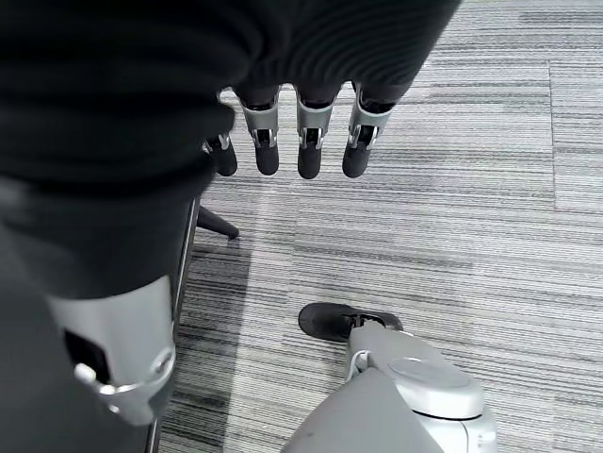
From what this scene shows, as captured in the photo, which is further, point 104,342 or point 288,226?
point 288,226

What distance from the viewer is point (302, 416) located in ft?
1.75

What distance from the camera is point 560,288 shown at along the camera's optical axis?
496 mm

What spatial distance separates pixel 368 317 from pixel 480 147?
384 mm

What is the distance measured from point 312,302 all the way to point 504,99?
1.754ft

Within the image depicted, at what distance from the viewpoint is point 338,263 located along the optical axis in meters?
0.57

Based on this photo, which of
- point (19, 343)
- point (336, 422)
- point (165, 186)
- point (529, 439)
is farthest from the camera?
point (529, 439)

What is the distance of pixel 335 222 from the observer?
0.59 meters

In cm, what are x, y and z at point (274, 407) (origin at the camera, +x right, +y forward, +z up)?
(-2.3, 54.6, -30.5)

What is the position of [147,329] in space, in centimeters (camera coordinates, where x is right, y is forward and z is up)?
(-3.5, 7.5, -2.3)

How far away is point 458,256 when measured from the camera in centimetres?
53.6

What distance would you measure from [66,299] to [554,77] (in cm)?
80.7

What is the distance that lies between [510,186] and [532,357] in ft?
0.96

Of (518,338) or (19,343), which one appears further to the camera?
(518,338)

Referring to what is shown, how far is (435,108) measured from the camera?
594 mm

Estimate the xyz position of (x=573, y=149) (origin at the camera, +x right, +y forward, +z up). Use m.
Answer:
(0.513, 0.529, 0.163)

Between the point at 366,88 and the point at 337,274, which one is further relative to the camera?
the point at 337,274

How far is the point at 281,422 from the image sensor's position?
0.54 meters

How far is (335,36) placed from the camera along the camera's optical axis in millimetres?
67

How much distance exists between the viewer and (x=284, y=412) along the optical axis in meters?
0.54

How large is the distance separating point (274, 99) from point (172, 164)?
89 millimetres

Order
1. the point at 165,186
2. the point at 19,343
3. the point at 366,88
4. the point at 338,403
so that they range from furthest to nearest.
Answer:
the point at 19,343, the point at 338,403, the point at 366,88, the point at 165,186

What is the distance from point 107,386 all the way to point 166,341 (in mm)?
17
